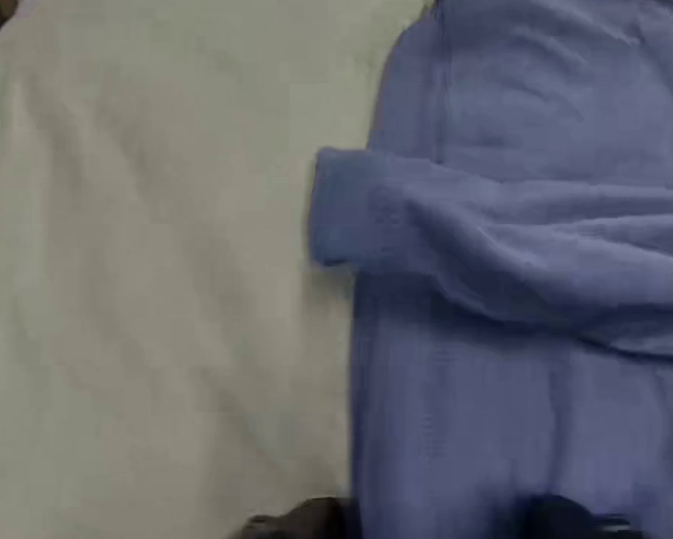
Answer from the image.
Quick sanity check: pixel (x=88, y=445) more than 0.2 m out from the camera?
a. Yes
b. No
b.
